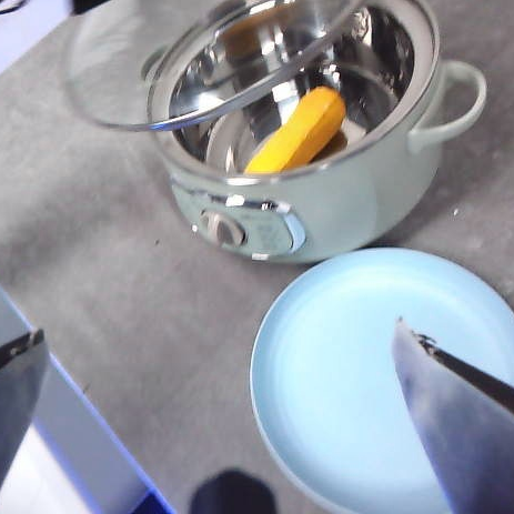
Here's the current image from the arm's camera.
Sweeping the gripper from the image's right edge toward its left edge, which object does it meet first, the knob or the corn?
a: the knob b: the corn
b
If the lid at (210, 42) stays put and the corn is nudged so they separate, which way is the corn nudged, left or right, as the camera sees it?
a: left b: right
b
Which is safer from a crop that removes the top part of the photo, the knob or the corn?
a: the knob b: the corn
a
